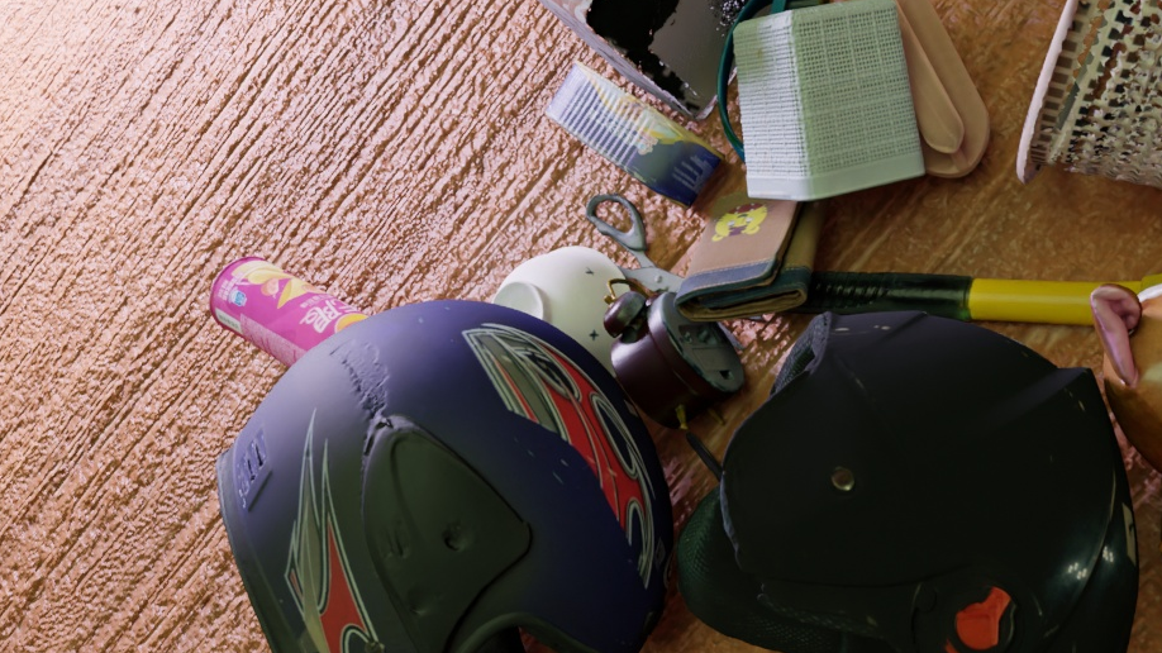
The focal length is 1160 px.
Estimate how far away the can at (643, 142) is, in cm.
84.8
